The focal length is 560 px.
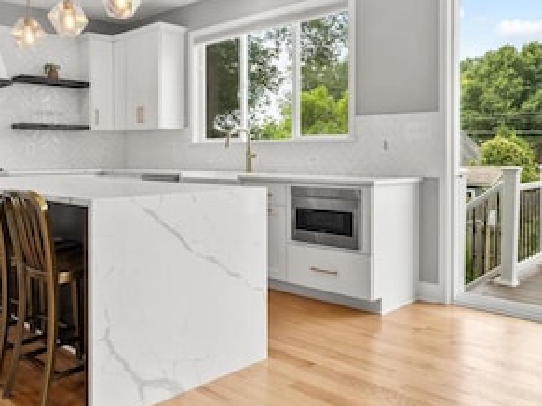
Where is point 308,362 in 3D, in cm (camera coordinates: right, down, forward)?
(19, 78, 287)

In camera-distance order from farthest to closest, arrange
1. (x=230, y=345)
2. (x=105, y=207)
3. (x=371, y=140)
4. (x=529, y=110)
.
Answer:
(x=371, y=140)
(x=529, y=110)
(x=230, y=345)
(x=105, y=207)

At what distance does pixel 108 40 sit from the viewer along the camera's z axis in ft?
20.0

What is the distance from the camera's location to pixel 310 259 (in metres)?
3.98

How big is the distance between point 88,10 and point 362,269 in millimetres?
4246

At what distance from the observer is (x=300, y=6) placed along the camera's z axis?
4.57 metres

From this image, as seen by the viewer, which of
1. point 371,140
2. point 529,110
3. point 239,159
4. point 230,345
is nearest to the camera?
point 230,345

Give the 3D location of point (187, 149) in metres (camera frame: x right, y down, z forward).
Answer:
(-0.86, -0.56, 5.81)

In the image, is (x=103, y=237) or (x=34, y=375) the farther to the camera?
(x=34, y=375)

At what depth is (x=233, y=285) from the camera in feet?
8.90

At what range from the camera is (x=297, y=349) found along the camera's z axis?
3.06 m

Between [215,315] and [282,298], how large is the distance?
158cm

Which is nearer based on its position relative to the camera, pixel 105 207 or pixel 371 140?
pixel 105 207

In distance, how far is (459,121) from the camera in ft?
12.4

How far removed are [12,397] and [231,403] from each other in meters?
0.94

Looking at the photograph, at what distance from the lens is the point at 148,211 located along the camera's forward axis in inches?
90.9

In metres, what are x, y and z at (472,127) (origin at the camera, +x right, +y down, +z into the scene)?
(1.36, -0.52, 3.76)

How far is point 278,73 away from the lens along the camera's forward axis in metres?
4.93

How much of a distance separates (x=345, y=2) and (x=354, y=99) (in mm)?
772

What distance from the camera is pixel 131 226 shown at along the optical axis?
7.41ft

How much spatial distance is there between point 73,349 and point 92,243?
0.98 m

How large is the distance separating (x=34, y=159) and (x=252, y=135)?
250 cm

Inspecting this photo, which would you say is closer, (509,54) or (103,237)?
(103,237)
